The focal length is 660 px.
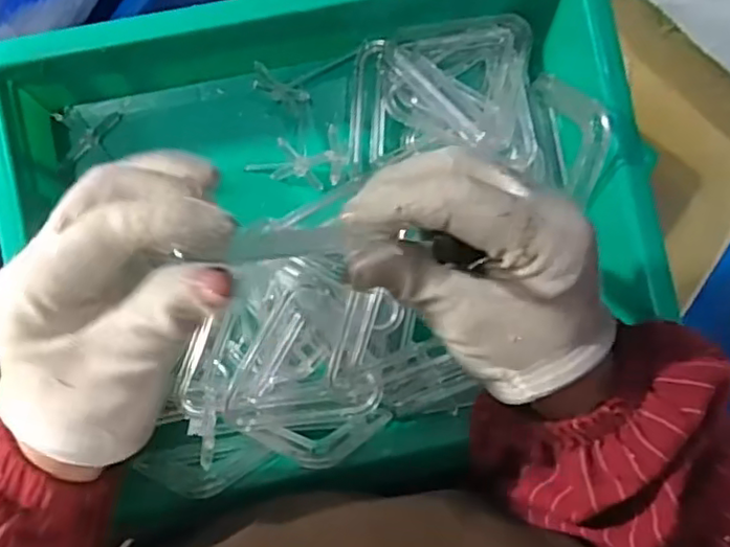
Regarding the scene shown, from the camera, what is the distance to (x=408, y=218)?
0.23m

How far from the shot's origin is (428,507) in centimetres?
28.8

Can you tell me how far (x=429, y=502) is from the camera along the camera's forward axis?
29.3 cm

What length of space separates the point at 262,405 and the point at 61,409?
187 mm

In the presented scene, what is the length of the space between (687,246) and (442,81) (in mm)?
803

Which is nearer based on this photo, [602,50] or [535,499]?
[535,499]

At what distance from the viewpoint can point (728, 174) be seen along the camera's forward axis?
1.06m

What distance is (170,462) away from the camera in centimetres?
38.9

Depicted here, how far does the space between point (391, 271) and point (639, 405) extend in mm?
112

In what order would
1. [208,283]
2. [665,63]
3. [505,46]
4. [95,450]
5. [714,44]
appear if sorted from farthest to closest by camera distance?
1. [665,63]
2. [714,44]
3. [505,46]
4. [95,450]
5. [208,283]

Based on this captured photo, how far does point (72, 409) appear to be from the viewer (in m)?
0.22

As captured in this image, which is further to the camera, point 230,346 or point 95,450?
point 230,346

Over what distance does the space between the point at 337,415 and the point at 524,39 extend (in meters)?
0.26

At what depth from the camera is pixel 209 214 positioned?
0.21 m

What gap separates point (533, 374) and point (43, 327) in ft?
0.58

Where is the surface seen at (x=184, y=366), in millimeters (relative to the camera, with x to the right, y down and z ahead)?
(-108, 55, 384)

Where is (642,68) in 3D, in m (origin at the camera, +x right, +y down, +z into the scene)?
(0.381, -0.287, 0.974)

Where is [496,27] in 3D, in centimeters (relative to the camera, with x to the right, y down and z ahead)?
(8.0, -15.5, 42.7)

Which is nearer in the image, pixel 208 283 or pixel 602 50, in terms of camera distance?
pixel 208 283

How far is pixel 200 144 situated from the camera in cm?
43.2

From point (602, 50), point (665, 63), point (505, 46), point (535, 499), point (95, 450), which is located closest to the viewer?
point (95, 450)

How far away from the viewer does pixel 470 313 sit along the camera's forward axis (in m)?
0.25
